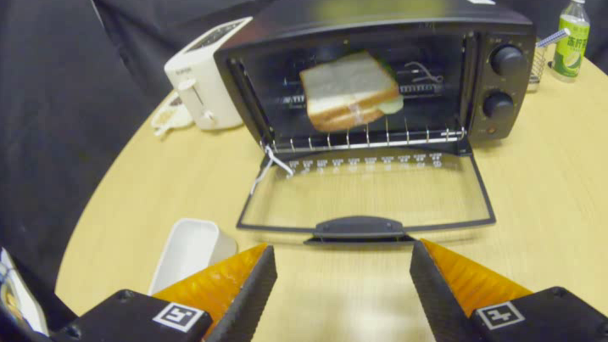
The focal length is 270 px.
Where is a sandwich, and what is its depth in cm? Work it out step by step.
Pixel: (349, 90)
Edge pixels: (306, 106), (393, 78)
Apparent span = √((393 − 306)² + (106 − 78)²) = 91 px
Actual span ≈ 9.6 cm
Distance = focal length × actual span / apparent span = 270 × 9.6 / 91 = 28.5 cm
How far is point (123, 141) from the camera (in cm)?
63.5
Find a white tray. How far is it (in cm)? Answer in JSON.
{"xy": [186, 253], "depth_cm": 23.3}
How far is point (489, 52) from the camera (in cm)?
21.1
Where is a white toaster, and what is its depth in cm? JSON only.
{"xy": [205, 77], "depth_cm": 34.3}
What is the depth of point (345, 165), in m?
0.31
